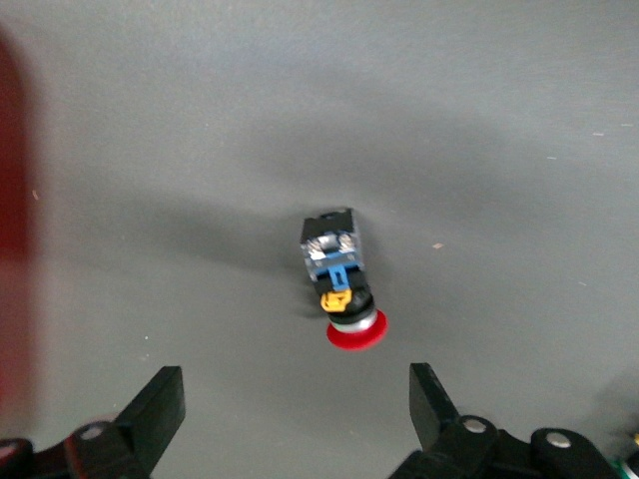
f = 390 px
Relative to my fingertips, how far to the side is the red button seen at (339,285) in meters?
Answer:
right 0.019
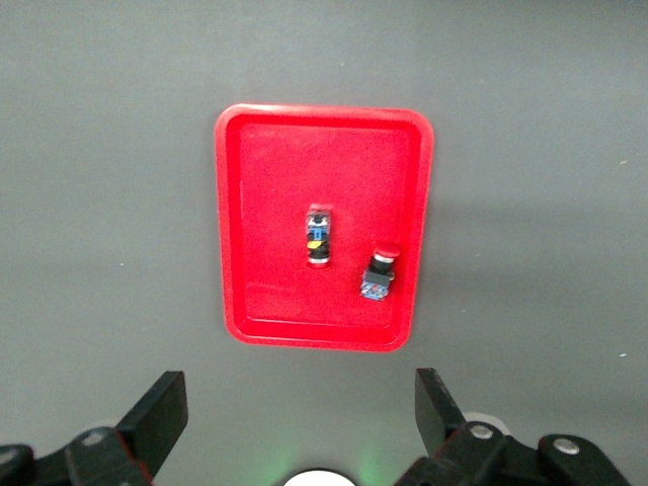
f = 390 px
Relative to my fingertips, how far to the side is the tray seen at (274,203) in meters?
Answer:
left 0.061
